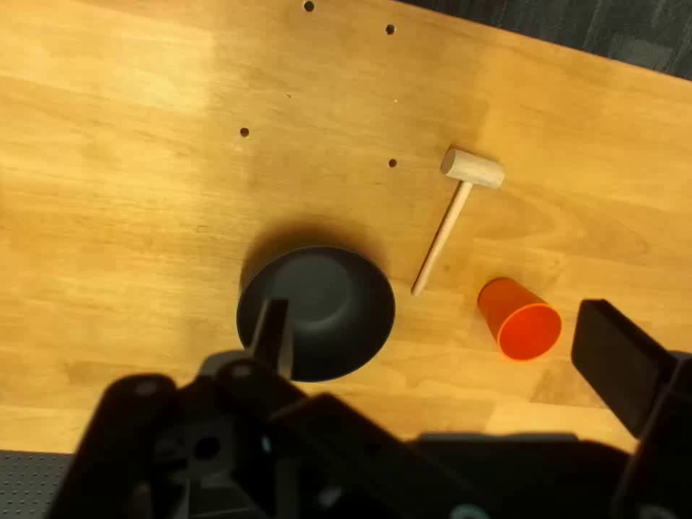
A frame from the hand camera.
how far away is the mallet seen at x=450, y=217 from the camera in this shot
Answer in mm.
The mallet seen at x=450, y=217 sits about 597 mm away.
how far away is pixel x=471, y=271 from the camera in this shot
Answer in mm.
Pixel x=471, y=271 sits about 642 mm away.
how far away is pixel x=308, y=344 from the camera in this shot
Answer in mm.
Pixel x=308, y=344 sits about 637 mm away.
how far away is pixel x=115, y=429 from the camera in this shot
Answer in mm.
Pixel x=115, y=429 sits about 94 mm away.
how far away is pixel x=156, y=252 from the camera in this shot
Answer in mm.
Pixel x=156, y=252 sits about 576 mm away.
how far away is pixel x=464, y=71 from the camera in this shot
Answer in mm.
Pixel x=464, y=71 sits about 540 mm away.
